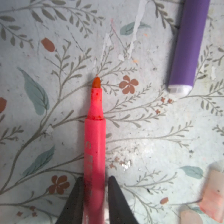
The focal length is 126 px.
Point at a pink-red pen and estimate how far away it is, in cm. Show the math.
Location: (94, 139)
Edge pixels: (84, 150), (105, 150)
Size in the image = 105 − 84 = 21 px
Physical size ≈ 1.4 cm
Depth = focal length × physical size ÷ size in the image = 126 × 1.4 ÷ 21 = 8.4 cm
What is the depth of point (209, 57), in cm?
10.5
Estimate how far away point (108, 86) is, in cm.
9.4
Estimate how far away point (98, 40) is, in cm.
8.9
